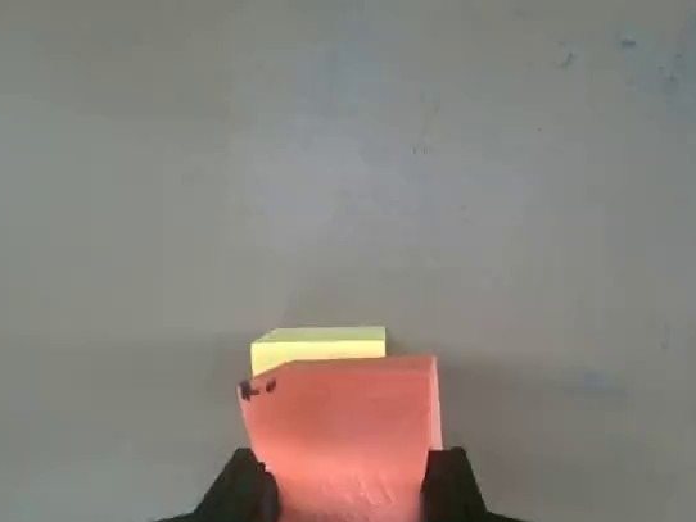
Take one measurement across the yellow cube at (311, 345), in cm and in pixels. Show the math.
Physical size ~ 6.9 cm
Edges: (251, 355), (386, 334)
Size in pixels = sqrt((386 - 251)**2 + (355 - 334)**2) = 137 px
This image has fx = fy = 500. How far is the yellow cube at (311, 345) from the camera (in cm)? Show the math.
Depth = focal length * physical size / size in pixels = 500 * 6.9 / 137 = 25.2 cm
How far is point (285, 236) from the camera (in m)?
0.277
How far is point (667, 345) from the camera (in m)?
0.285
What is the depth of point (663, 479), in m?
0.292
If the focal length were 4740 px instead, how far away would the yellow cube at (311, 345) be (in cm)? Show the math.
Depth = focal length * physical size / size in pixels = 4740 * 6.9 / 137 = 238.7 cm
